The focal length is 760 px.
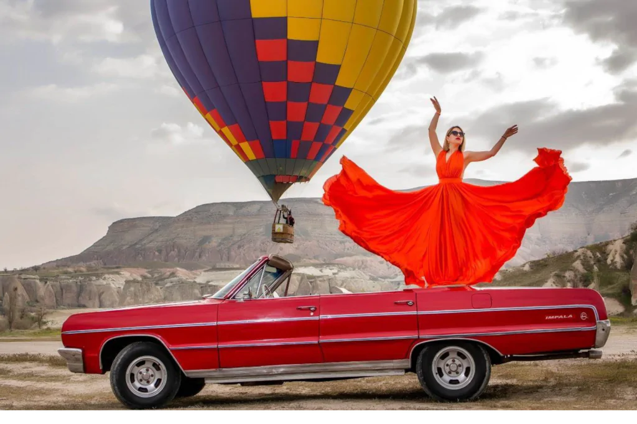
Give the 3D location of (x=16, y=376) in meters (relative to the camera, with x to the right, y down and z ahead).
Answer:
(-4.86, 2.65, 12.26)

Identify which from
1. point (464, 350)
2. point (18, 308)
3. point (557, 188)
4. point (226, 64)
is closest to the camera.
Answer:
point (464, 350)

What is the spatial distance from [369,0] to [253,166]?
602 centimetres

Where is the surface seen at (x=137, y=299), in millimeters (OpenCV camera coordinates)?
(-18611, 9065, 78500)

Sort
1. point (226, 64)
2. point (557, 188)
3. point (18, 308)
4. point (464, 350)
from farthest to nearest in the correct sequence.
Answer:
point (18, 308) → point (226, 64) → point (557, 188) → point (464, 350)

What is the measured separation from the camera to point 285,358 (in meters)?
7.79

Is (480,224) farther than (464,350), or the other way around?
(480,224)

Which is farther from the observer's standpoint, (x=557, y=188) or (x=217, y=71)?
(x=217, y=71)

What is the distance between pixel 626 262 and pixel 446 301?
34.4 m

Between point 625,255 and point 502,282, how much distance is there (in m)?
10.5

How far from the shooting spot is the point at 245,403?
8.35 metres

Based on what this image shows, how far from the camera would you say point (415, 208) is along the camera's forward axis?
31.6 feet

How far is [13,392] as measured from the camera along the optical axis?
398 inches

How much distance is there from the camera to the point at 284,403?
323 inches

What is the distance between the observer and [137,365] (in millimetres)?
7953

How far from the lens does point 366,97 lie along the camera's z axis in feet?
65.1

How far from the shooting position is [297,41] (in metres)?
18.4

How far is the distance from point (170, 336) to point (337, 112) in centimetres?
1278

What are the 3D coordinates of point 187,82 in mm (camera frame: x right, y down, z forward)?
(-3447, -3414, 20062)

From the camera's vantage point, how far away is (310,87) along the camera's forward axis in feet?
62.8

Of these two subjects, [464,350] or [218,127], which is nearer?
[464,350]

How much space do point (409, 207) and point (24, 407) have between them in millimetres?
5059

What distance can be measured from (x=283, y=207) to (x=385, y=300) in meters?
16.6
